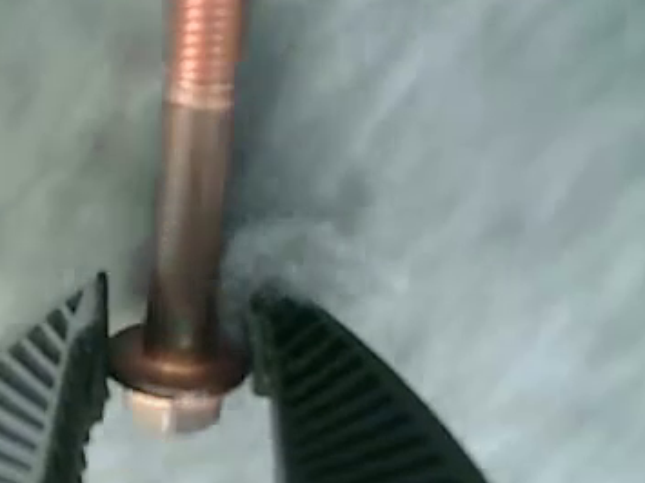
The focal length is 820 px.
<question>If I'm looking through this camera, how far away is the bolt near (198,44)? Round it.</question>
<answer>11 centimetres</answer>
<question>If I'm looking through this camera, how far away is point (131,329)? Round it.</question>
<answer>13 centimetres</answer>
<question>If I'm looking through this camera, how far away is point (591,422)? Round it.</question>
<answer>15 centimetres</answer>
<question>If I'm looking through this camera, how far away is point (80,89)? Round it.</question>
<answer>11 centimetres</answer>
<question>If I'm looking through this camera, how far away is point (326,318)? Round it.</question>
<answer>12 centimetres</answer>
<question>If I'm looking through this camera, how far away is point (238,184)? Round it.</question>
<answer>13 centimetres</answer>
